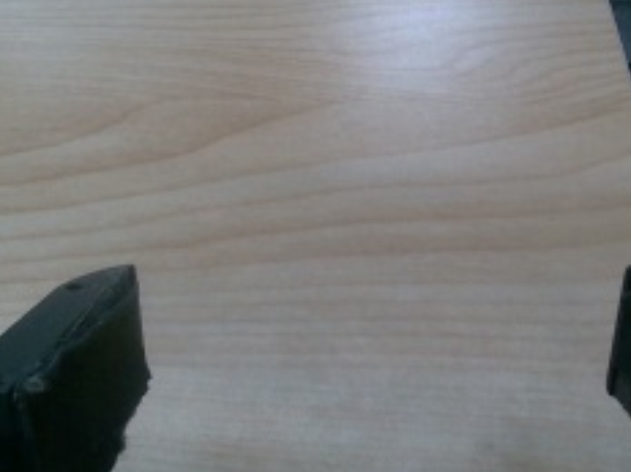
**Question:** Would you say point column 523, row 197 or point column 66, row 377 is farther from the camera? Format: JSON
**Answer:** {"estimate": "point column 523, row 197"}

**Question:** Distance, point column 394, row 58 to point column 58, row 369? Report lengths in centimetres. Roughly is fine. Format: JSON
**Answer:** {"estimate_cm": 15}

**Question:** What's the distance from my viewpoint to point column 274, row 91? Report lengths in centimetres. Roughly is fine. Format: JSON
**Answer:** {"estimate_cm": 18}

**Question:** Is the camera more than 10 cm away from point column 113, row 263? Format: JSON
**Answer:** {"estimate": true}

